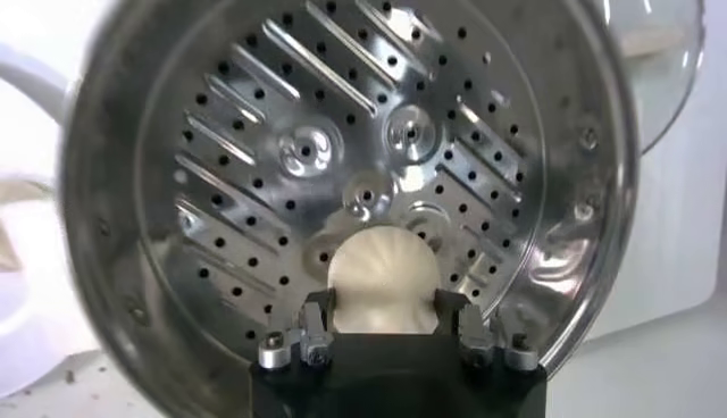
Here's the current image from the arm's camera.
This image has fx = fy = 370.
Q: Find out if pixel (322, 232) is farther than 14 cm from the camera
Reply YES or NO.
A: YES
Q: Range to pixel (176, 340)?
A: 21.1 cm
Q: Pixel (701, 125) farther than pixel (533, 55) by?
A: 25.2 cm
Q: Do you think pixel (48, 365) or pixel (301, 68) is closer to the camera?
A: Pixel (301, 68)
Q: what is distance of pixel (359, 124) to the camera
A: 24.0 cm
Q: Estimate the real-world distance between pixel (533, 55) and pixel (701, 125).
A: 42.2 cm
